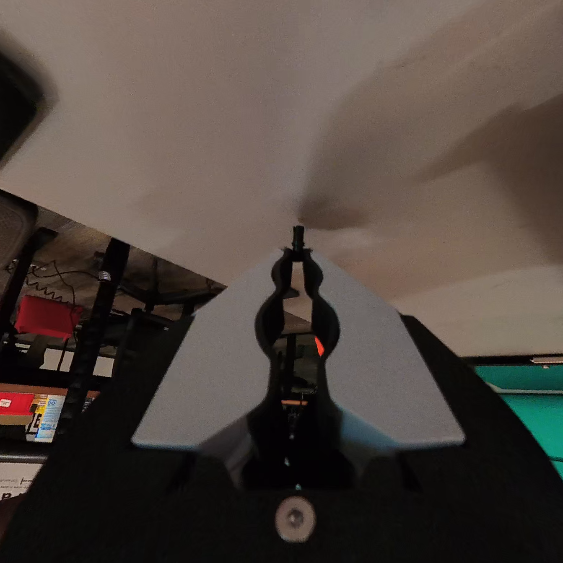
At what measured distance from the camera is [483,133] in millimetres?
98

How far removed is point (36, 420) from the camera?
1801mm

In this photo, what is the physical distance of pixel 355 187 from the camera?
129 mm

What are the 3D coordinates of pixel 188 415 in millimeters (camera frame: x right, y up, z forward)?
(-19, -27, 70)

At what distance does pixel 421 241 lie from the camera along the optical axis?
0.525ft

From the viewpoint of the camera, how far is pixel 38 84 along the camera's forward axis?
0.102m

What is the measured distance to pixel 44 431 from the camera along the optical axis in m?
1.591

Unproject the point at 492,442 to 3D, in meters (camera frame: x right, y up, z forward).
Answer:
(0.040, -0.030, 0.061)

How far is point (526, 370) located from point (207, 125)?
520 millimetres

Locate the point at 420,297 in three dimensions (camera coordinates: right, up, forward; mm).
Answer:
(99, -11, 231)

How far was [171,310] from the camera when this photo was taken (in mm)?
2572

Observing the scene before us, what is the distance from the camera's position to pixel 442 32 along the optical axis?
7.5 cm

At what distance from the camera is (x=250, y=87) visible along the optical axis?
0.308 feet
